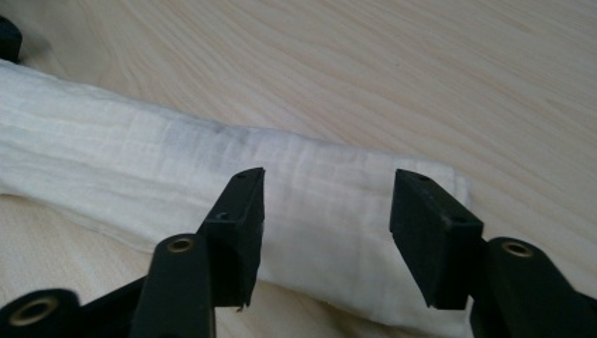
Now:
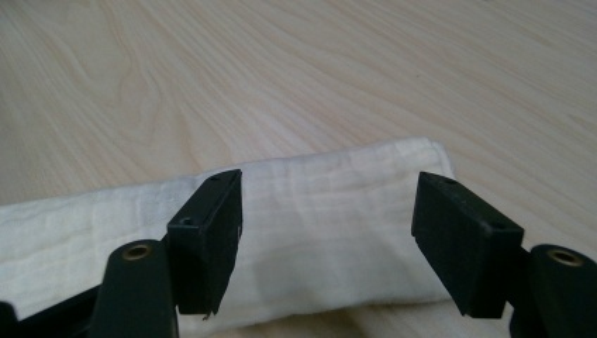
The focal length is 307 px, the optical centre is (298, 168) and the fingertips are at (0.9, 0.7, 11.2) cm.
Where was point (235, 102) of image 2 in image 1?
[215, 95]
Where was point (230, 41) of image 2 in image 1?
[210, 35]
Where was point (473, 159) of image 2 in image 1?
[453, 145]
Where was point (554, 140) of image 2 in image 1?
[531, 124]
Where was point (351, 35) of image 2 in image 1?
[331, 26]
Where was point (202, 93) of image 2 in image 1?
[182, 88]
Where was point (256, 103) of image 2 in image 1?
[236, 95]
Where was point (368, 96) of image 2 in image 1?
[348, 86]
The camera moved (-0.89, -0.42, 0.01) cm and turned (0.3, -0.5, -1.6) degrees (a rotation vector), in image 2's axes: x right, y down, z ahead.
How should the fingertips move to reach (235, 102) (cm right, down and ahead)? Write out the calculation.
In image 1: (215, 95)
Lens distortion: small
Corrected for the turn = (215, 95) rotated by (-0.3, 0.5, 1.6) degrees = (220, 95)
Disparity in x = 220 - 235 = -15 px
Pixels from centre = 220 - 298 = -78 px
Depth = (focal length * move right - pixels from centre * move ahead) / disparity = (307 * (-0.89) - (-78) * 0.01) / (-15) = (-273.23 - (-0.78)) / (-15) = -272.45 / (-15) = 18.2 cm
Right of the camera = (x - centre x) * depth / focal length = (235 - 298) * 18.2 / 307 = -3.7 cm
Down from the camera = (y - centre y) * depth / focal length = (102 - 168) * 18.2 / 307 = -3.9 cm
Offset = (right, down, depth) - fingertips = (-3.7, -3.9, 18.2) - (0.9, 0.7, 11.2) = (-4.6, -4.6, 7.0) cm
Would closing now pinch that exact spot? no
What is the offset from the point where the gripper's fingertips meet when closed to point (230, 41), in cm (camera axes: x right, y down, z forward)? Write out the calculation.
In image 1: (210, 35)
Lens distortion: small
Corrected for the turn = (210, 35) rotated by (-0.3, 0.5, 1.6) degrees = (217, 35)
Disparity in x = 217 - 230 = -13 px
Pixels from centre = 217 - 298 = -81 px
Depth = (focal length * move right - pixels from centre * move ahead) / disparity = (307 * (-0.89) - (-81) * 0.01) / (-13) = (-273.23 - (-0.81)) / (-13) = -272.42 / (-13) = 21.0 cm
Right of the camera = (x - centre x) * depth / focal length = (230 - 298) * 21.0 / 307 = -4.7 cm
Down from the camera = (y - centre y) * depth / focal length = (41 - 168) * 21.0 / 307 = -8.7 cm
Offset = (right, down, depth) - fingertips = (-4.7, -8.7, 21.0) - (0.9, 0.7, 11.2) = (-5.6, -9.4, 9.8) cm
Would closing now pinch that exact spot? no
